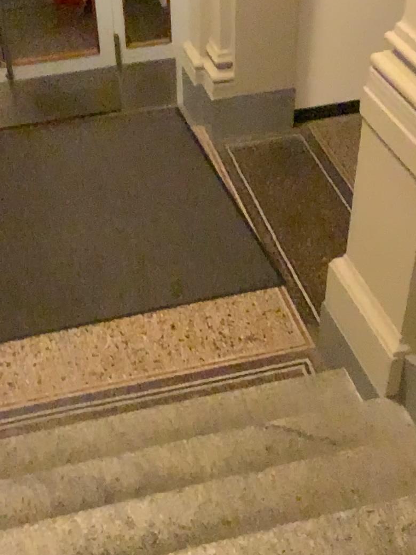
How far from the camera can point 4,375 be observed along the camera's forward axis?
12.3 feet

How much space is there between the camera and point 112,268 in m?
4.32

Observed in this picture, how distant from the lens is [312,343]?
382 centimetres

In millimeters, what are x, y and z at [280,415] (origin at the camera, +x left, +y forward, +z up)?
(-275, 3203, -524)

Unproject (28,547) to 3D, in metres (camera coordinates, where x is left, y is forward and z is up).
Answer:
(0.55, 2.54, -0.82)

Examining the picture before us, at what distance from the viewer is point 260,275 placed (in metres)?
4.26

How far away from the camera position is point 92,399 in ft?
11.7

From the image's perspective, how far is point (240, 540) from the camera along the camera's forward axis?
2428 millimetres

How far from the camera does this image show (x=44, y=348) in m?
3.88

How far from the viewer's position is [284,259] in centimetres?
435

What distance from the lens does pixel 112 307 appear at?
4093 mm
